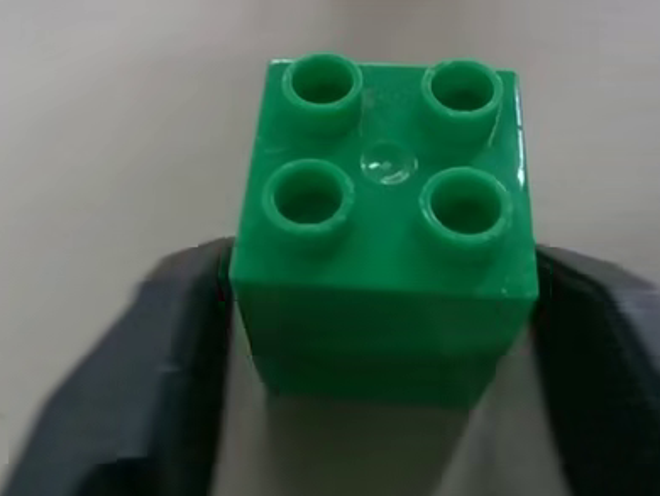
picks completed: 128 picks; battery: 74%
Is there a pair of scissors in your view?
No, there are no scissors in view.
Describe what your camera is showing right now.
A green toy building block with four hollow studs on top sits between two dark, blurry gripper fingers, above a plain pale surface.
Which object has the greater depth, pixel (396,14) or the green cube near (385,222)?
pixel (396,14)
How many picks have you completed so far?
I have completed 128 picks so far.
Pixel (356,440) is how far from the green cube near (385,222), in m? Digits only.
0.035
Estimate the real-world distance between pixel (581,278) and pixel (396,14). Measure in m. Digits only.
0.082
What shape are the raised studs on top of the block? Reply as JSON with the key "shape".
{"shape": "cylindrical"}
